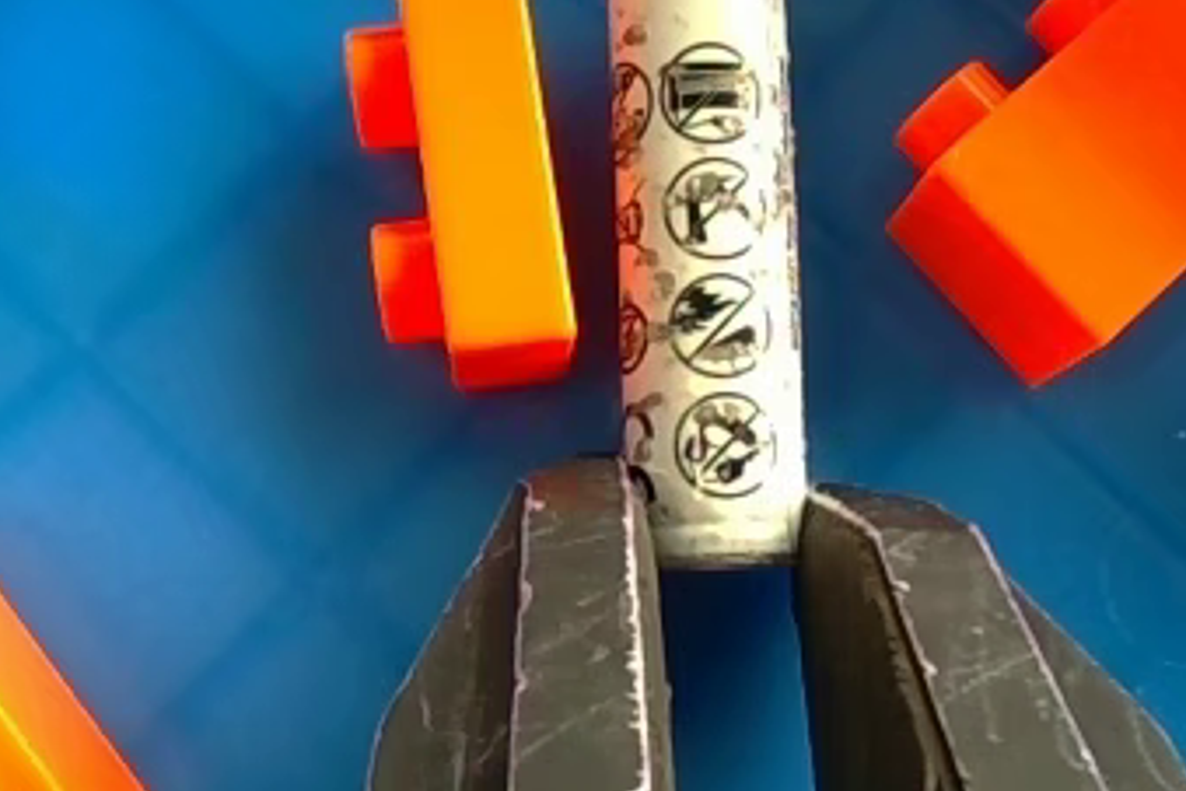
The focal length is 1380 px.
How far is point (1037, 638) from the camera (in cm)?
7.9
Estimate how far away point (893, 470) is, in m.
0.119
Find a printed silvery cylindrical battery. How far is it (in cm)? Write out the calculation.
Pixel: (697, 29)
Edges: (619, 254), (794, 247)
Span in the image = sqrt((794 - 619)**2 + (254 - 247)**2) = 175 px
Actual span ~ 1.3 cm
Distance from the camera = focal length * actual span / span in the image = 1380 * 1.3 / 175 = 10.3 cm
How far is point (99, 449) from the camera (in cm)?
11.5
